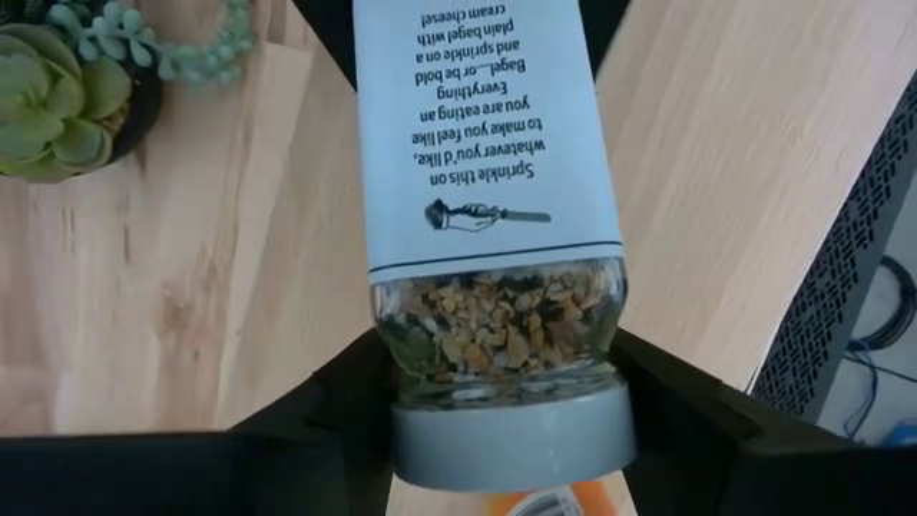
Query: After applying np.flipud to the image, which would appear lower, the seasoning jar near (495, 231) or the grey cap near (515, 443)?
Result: The seasoning jar
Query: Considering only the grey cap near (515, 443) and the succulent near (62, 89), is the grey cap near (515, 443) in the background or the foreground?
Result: The foreground
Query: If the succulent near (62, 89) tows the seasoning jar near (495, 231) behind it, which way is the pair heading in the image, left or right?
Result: Left
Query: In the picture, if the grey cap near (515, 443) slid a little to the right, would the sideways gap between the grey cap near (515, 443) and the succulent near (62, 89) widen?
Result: Yes
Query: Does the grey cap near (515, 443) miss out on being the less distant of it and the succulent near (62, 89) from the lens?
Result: No
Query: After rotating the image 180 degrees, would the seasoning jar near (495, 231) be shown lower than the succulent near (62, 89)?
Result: No
